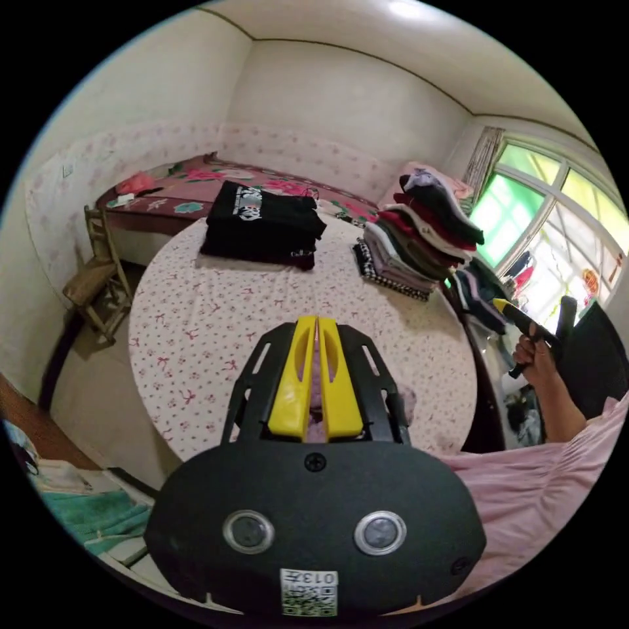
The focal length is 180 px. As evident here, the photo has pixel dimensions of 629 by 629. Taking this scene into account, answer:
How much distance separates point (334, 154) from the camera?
6.057 ft

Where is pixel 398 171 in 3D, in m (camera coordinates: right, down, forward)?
(1.107, -1.994, 1.884)

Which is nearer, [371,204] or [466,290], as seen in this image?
[466,290]

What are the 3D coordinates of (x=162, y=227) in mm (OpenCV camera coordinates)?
(-927, -549, 790)

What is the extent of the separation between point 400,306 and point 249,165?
2.696 m

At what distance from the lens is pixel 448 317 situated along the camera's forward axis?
0.771m

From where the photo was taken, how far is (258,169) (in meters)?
1.863

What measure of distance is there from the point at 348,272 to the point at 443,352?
0.478 metres

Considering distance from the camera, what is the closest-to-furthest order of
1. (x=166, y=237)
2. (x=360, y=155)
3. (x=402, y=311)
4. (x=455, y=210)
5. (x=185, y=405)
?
(x=185, y=405) → (x=455, y=210) → (x=402, y=311) → (x=166, y=237) → (x=360, y=155)

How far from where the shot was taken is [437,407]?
0.433m

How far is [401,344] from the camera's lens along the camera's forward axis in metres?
0.541

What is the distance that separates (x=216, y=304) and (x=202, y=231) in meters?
0.385

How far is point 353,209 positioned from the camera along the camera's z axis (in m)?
1.670

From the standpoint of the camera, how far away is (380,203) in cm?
220.1

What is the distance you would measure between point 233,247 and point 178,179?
167.2cm

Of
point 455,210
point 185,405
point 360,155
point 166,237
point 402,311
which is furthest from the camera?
point 360,155

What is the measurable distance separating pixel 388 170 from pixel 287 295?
2656 millimetres

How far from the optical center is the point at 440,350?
0.593 m

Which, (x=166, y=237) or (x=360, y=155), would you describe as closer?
(x=166, y=237)

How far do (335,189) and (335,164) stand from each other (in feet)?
1.193

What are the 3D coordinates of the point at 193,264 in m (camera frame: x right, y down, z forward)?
(-0.372, -0.166, 0.471)

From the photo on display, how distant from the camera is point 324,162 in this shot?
1927mm
